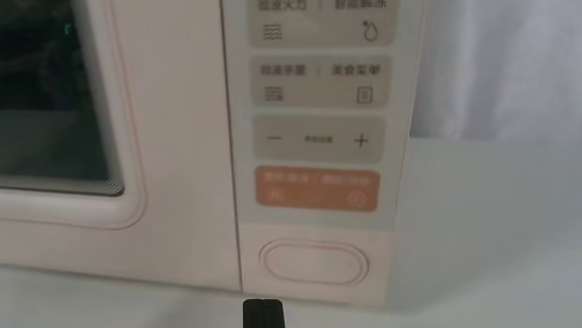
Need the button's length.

0.057 metres.

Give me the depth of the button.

0.223 metres.

